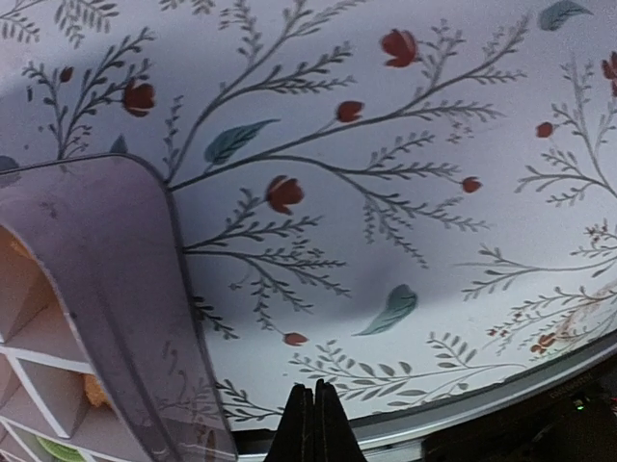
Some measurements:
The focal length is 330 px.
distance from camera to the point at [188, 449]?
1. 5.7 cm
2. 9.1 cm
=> 2
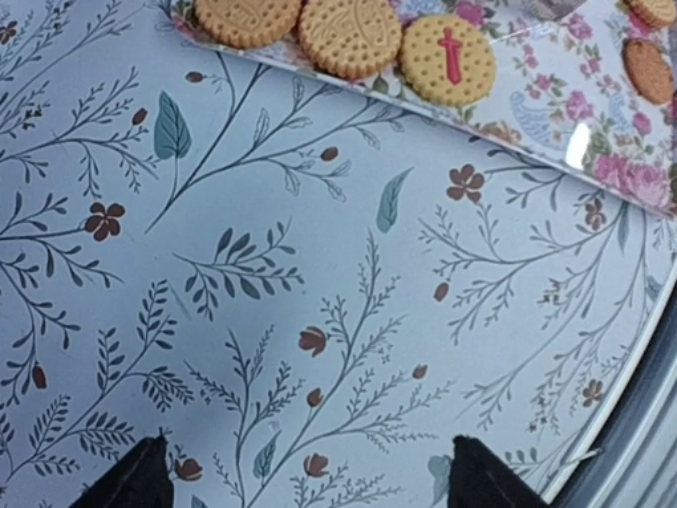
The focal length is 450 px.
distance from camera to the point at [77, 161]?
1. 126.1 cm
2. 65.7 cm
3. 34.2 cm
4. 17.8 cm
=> 4
